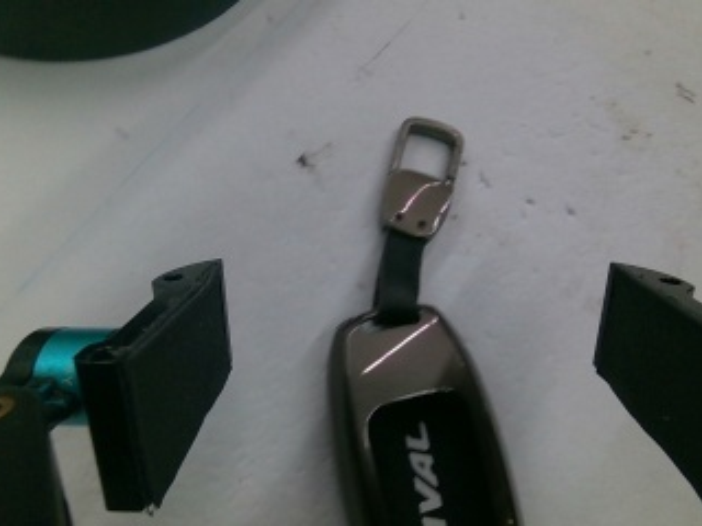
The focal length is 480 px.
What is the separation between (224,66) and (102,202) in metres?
0.060

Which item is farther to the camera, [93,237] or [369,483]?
[93,237]

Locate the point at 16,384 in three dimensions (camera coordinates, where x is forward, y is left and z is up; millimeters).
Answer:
(72, 50, -18)

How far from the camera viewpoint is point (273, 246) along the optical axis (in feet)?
0.468

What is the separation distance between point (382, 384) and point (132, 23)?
0.133 metres

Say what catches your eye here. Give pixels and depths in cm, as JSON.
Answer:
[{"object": "key fob", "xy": [417, 428], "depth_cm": 11.9}]

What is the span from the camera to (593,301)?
14.5cm

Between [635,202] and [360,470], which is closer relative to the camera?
[360,470]

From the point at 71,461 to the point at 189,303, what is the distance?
0.053 metres

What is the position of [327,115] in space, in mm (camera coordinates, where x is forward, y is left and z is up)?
(158, 7, 49)

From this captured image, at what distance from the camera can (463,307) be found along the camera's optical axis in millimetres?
141

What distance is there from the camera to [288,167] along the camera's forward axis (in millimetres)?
151

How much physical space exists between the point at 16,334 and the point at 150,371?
0.281ft

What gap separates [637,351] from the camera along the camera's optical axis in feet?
0.284

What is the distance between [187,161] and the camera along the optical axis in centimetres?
14.9

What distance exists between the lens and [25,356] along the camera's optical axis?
0.074 m

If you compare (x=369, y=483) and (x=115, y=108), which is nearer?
(x=369, y=483)

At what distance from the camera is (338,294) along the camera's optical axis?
0.458 ft
